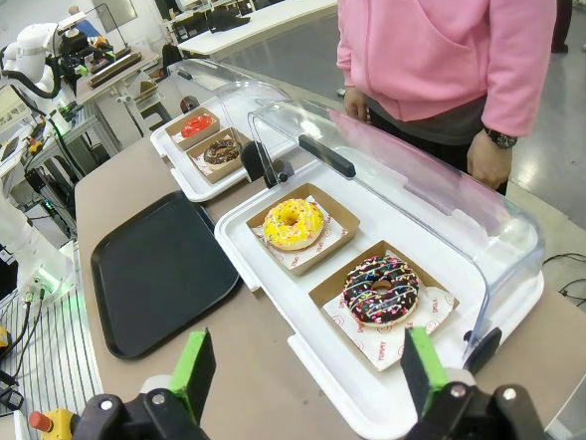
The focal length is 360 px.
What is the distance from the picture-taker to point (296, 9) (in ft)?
6.11

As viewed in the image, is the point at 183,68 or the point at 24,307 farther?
the point at 24,307

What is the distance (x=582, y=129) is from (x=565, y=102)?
36.4 centimetres

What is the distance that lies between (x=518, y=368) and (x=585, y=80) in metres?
3.04

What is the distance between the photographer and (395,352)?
38.6 centimetres

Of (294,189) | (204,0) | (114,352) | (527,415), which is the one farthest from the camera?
(204,0)

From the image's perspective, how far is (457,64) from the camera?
1.641 ft

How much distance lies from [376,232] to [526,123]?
29.4 cm

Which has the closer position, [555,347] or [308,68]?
[555,347]

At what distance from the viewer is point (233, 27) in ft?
6.42

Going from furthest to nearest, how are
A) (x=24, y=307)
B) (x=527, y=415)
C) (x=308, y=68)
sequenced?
(x=308, y=68), (x=24, y=307), (x=527, y=415)

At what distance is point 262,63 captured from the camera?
3.27 metres

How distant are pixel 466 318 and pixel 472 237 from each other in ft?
0.53

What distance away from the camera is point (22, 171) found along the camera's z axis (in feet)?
5.91

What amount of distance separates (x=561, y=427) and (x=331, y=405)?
3.210ft

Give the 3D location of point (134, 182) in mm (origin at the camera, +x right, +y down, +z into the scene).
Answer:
(-408, -97, 863)

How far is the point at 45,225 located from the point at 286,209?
2.42 metres

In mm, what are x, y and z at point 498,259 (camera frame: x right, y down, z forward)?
(169, 32, 259)

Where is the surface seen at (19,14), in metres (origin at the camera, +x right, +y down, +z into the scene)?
(-3.807, -2.886, 3.311)

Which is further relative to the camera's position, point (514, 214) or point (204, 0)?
point (204, 0)

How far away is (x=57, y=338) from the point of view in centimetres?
74.7

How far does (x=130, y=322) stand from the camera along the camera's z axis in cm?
54.3

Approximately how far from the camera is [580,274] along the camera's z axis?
1.13 m
